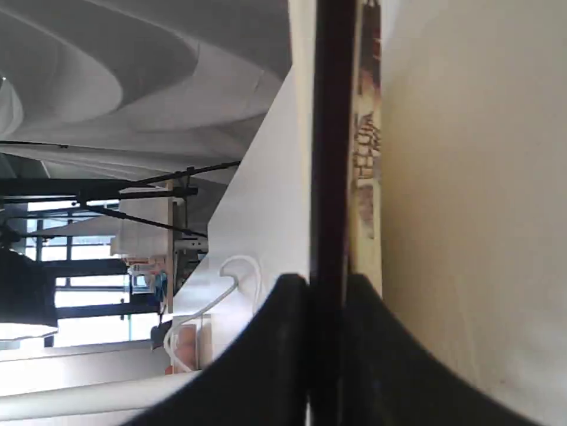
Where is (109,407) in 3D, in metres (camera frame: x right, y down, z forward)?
(-0.155, 0.174, 0.509)

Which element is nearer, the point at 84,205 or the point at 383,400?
the point at 383,400

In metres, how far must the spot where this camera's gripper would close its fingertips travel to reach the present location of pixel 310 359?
0.019

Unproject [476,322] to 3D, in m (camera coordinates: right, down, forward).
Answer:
(0.093, 0.052, 0.255)

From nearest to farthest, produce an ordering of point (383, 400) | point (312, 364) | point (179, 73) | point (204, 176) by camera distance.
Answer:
1. point (383, 400)
2. point (312, 364)
3. point (179, 73)
4. point (204, 176)

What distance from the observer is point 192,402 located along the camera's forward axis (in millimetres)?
68

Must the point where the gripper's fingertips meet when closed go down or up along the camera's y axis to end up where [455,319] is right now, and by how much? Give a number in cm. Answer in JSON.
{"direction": "down", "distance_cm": 3.1}

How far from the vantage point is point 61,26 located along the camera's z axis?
5.774ft

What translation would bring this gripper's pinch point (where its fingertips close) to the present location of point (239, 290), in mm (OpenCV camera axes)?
(-78, 98, 743)

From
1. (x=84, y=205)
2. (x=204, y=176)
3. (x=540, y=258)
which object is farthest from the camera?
(x=204, y=176)

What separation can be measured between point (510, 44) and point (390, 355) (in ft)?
0.634

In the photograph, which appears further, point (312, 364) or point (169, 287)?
point (169, 287)

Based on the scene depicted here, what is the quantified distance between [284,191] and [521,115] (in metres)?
0.390

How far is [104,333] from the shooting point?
470.4cm

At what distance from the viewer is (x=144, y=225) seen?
2.890 m

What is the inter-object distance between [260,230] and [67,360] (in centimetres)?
396.5

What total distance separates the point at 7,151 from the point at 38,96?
57.8cm

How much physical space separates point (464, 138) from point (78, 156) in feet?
8.999

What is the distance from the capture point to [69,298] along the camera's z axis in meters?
4.737

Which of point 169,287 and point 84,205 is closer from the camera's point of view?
point 84,205

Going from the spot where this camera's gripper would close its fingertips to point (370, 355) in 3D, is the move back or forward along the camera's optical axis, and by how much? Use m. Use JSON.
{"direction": "back", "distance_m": 0.040}

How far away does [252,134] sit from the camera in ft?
8.520

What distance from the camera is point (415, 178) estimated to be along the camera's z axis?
1.017 ft

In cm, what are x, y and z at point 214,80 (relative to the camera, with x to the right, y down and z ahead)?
(-27.5, -53.2, 215.4)

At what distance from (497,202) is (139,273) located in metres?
3.007

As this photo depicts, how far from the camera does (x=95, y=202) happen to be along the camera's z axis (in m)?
2.589

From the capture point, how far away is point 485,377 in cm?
25.1
